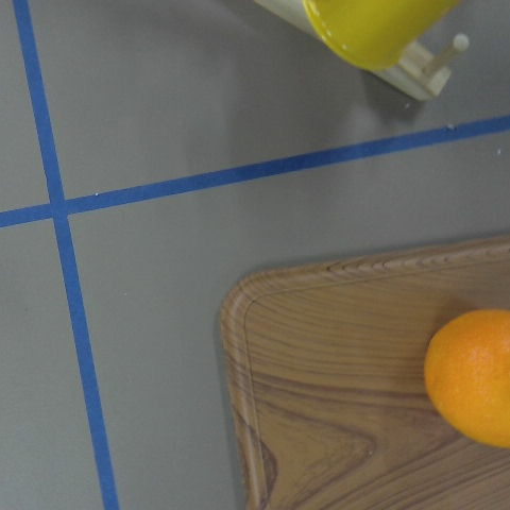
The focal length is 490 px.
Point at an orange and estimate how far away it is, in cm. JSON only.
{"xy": [475, 361], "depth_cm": 26.5}
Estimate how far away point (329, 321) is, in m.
0.314
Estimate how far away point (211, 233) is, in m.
0.331
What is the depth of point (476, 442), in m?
0.311
